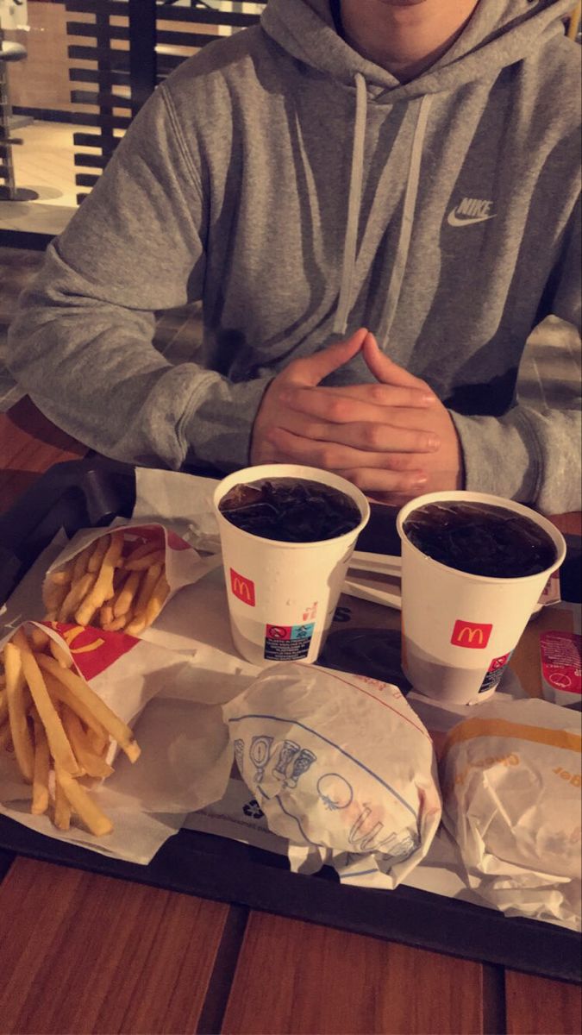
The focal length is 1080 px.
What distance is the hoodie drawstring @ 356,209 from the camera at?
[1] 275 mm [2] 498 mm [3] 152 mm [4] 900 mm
[4]
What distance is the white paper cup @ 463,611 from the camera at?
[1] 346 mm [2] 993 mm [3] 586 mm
[3]
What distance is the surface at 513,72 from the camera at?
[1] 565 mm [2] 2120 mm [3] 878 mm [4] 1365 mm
[3]
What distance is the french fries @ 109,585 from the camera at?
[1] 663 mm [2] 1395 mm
[1]
